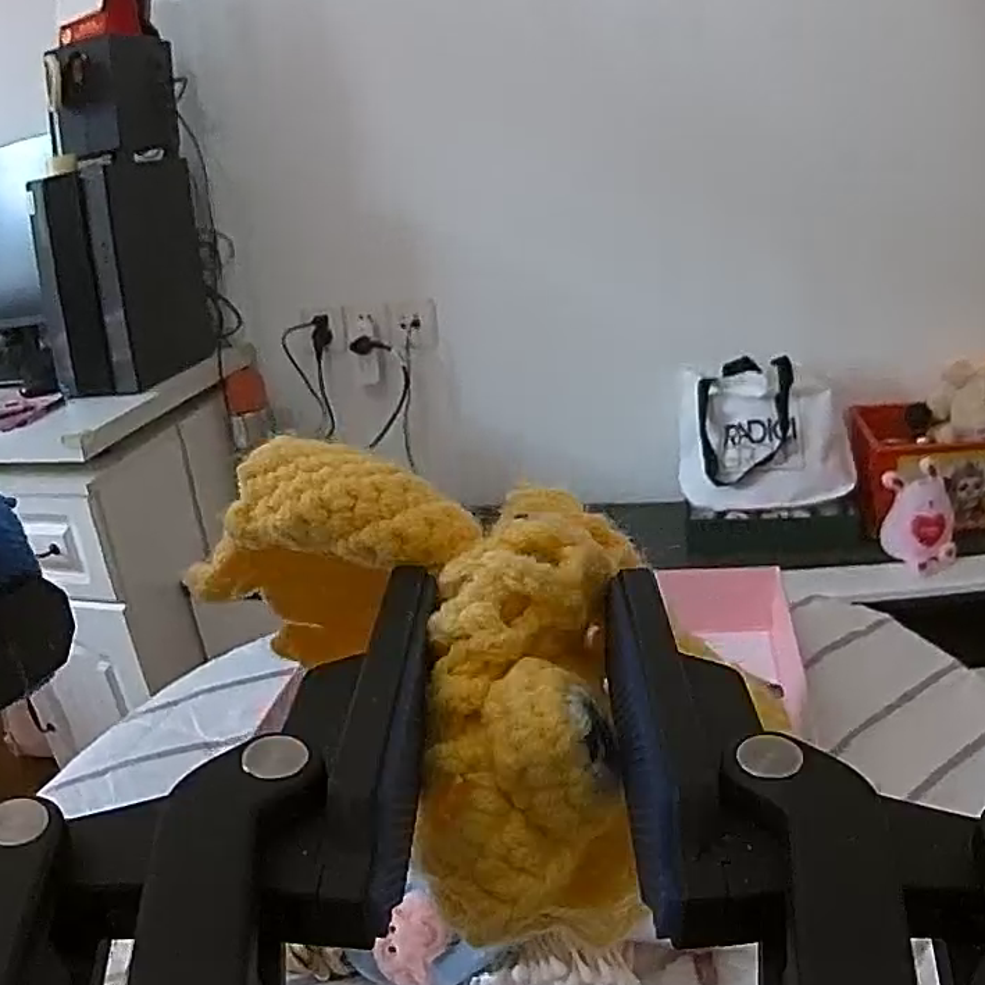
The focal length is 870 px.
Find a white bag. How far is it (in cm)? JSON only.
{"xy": [760, 432], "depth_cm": 139.0}
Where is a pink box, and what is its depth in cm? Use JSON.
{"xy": [737, 609], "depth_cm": 55.9}
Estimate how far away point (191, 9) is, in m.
1.495
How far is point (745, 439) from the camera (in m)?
1.402
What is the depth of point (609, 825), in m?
0.095
